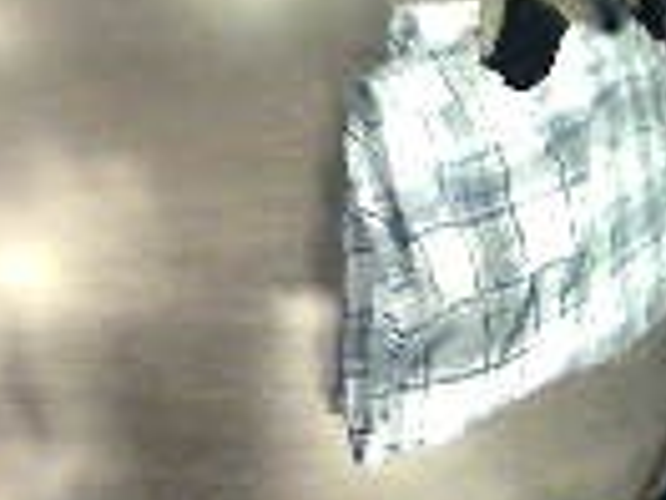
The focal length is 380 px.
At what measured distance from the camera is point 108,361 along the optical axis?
0.575ft

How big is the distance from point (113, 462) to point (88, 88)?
22.1cm

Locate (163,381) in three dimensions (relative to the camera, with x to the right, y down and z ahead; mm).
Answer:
(-84, 71, 185)

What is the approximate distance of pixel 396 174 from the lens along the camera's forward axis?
180mm

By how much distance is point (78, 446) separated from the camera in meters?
0.176

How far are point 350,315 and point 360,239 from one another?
0.038 m

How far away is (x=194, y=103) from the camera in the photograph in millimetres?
174

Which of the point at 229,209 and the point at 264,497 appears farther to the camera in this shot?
the point at 264,497

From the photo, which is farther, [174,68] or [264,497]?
[264,497]

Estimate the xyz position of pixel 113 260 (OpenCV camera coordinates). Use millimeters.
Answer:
(-106, 3, 170)

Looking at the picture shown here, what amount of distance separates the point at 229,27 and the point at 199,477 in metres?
0.247

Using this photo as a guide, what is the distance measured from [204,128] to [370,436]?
0.159m

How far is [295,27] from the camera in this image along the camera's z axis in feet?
0.606

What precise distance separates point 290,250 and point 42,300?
13.5cm

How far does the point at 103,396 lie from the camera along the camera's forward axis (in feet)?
0.580

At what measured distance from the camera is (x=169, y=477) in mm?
195

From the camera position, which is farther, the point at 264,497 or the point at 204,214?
the point at 264,497

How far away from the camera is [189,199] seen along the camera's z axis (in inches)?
7.01

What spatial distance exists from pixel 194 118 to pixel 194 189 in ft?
0.112

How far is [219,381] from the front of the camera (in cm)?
19.4

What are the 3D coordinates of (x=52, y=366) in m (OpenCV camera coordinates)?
(-0.149, 0.066, 0.166)
